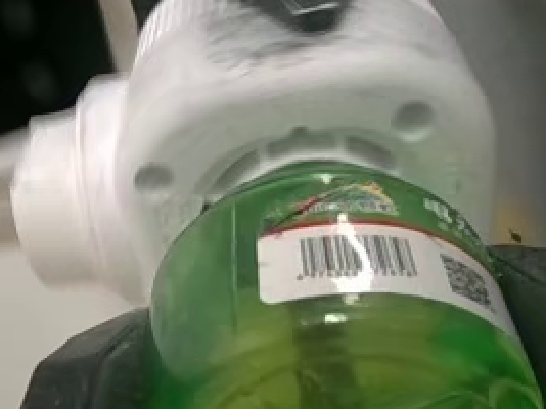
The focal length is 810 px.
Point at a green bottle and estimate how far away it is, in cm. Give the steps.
Location: (348, 401)
Endpoints: (156, 352), (531, 379)
Apparent size = sqrt((531 - 156)^2 + (379 - 352)^2) = 376 px
Real size: about 3.8 cm
Depth = focal length * real size / apparent size = 810 * 3.8 / 376 = 8.2 cm
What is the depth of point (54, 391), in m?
0.08
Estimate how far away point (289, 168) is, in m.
0.10
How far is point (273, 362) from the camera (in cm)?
7.5
